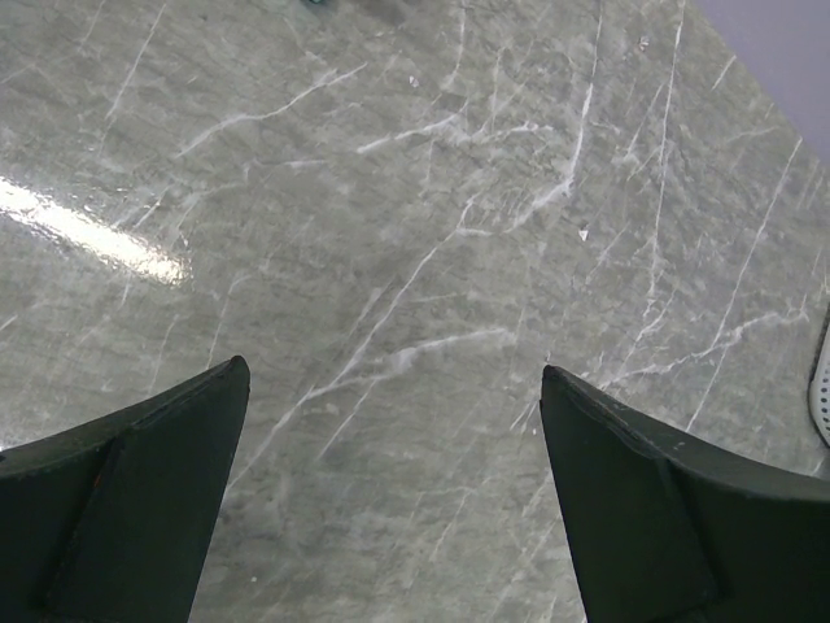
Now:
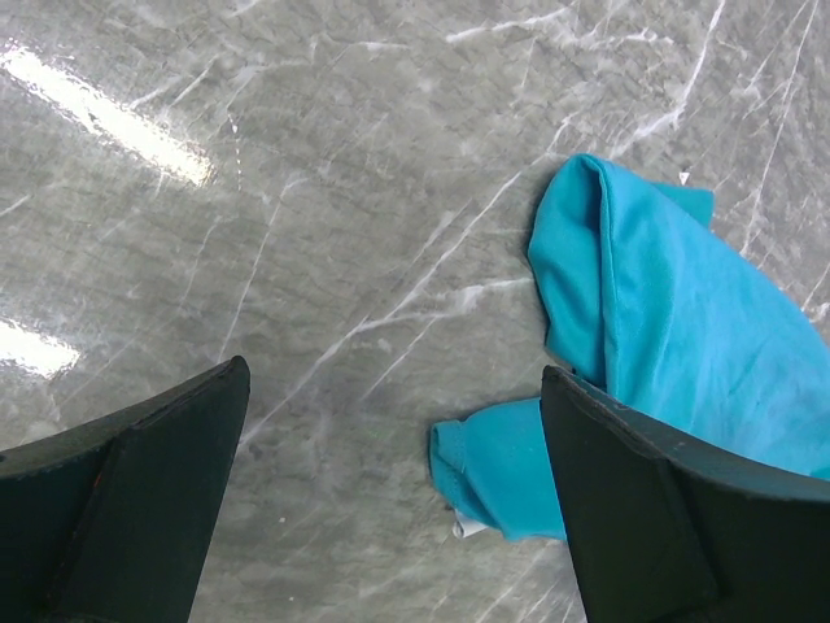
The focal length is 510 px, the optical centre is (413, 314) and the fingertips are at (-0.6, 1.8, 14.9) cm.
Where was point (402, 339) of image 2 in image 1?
[348, 401]
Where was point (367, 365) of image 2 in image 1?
[319, 428]
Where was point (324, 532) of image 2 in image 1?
[295, 588]
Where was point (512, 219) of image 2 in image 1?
[434, 288]
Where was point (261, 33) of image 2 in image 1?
[202, 166]
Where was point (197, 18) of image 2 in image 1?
[150, 162]
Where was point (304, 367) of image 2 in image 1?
[262, 436]
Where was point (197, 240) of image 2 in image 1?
[160, 337]
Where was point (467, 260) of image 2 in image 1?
[398, 327]
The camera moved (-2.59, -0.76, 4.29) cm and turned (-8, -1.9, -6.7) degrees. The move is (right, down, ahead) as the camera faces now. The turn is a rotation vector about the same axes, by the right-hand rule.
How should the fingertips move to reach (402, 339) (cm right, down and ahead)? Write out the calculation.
In image 1: (348, 401)
Lens distortion: small
With the camera's turn undone = (348, 401) rotated by (8, 1.9, 6.7) degrees = (360, 322)
Disparity in x = 360 - 402 = -42 px
Pixels from centre = 360 - 413 = -53 px
Depth = (focal length · move right - pixels from centre · move ahead) / disparity = (510 · (-2.59) - (-53) · 4.29) / (-42) = (-1320.9 - (-227.37)) / (-42) = -1093.53 / (-42) = 26.0 cm
Right of the camera = (x - centre x) · depth / focal length = (402 - 413) · 26.0 / 510 = -0.6 cm
Down from the camera = (y - centre y) · depth / focal length = (339 - 314) · 26.0 / 510 = 1.3 cm
Offset = (right, down, depth) - fingertips = (-0.6, 1.3, 26.0) - (-0.6, 1.8, 14.9) = (0.0, -0.5, 11.1) cm
Between the fingers? no
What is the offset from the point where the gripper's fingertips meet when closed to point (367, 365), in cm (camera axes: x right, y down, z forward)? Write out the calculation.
In image 1: (319, 428)
Lens distortion: small
With the camera's turn undone = (319, 428) rotated by (8, 1.9, 6.7) degrees = (330, 344)
Disparity in x = 330 - 367 = -37 px
Pixels from centre = 330 - 413 = -83 px
Depth = (focal length · move right - pixels from centre · move ahead) / disparity = (510 · (-2.59) - (-83) · 4.29) / (-37) = (-1320.9 - (-356.07)) / (-37) = -964.83 / (-37) = 26.1 cm
Right of the camera = (x - centre x) · depth / focal length = (367 - 413) · 26.1 / 510 = -2.4 cm
Down from the camera = (y - centre y) · depth / focal length = (365 - 314) · 26.1 / 510 = 2.6 cm
Offset = (right, down, depth) - fingertips = (-2.4, 2.6, 26.1) - (-0.6, 1.8, 14.9) = (-1.8, 0.8, 11.2) cm
Between the fingers? no
